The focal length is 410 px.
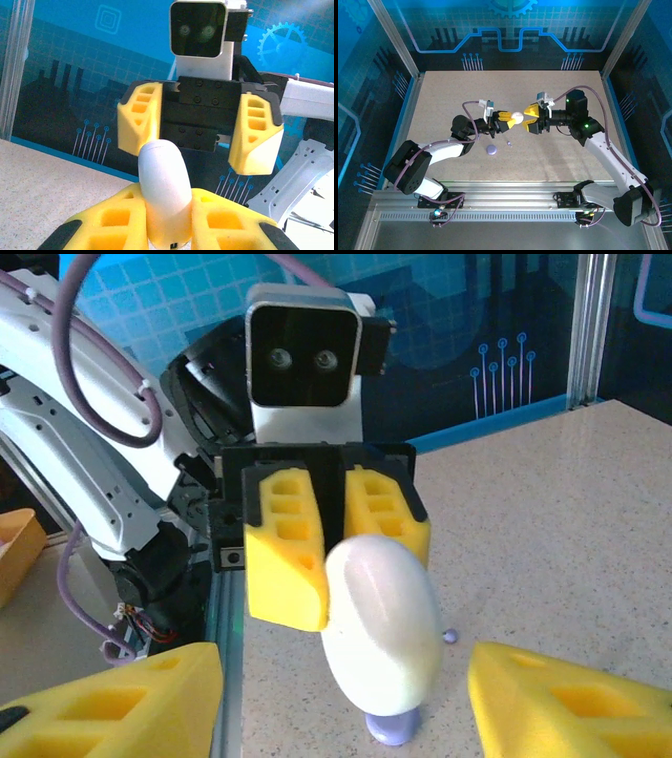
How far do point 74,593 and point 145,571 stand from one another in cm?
30.7

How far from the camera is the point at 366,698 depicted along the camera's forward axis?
111mm

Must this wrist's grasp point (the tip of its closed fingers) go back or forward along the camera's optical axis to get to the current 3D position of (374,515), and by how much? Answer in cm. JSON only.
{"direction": "forward", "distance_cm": 5.5}

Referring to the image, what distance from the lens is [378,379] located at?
751 mm

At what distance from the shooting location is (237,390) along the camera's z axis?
23.9cm

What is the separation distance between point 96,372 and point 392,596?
321 mm

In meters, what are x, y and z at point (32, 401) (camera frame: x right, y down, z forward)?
(-0.275, -0.098, 0.366)

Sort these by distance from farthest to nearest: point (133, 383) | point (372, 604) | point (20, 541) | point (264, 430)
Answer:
1. point (20, 541)
2. point (133, 383)
3. point (264, 430)
4. point (372, 604)

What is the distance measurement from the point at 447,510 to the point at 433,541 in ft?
0.241

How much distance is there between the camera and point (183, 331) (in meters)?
0.650

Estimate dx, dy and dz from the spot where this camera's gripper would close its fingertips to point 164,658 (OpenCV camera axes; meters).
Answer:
(-0.036, -0.005, -0.012)

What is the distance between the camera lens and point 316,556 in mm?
128

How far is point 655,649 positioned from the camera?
38.2cm

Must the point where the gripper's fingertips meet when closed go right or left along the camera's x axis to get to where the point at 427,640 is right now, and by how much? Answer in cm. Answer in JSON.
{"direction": "right", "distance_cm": 2.1}

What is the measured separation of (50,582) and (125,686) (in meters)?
0.782

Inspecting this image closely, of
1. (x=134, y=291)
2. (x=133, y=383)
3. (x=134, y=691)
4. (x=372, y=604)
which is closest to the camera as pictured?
(x=134, y=691)

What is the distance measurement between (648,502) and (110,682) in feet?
2.094

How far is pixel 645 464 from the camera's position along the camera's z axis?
0.590 m

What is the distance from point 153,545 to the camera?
0.466m

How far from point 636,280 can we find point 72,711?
86.9 cm

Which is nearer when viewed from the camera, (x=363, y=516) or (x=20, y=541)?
(x=363, y=516)

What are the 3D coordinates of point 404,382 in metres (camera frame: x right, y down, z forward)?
(0.125, -0.237, 0.762)

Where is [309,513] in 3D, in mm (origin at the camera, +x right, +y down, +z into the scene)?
(-10, 1, 144)

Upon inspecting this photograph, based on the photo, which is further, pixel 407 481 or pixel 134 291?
pixel 134 291

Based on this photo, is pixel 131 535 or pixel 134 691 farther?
pixel 131 535

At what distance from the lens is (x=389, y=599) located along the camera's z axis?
0.104 m

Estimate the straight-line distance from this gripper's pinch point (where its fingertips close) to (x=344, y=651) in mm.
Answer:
22
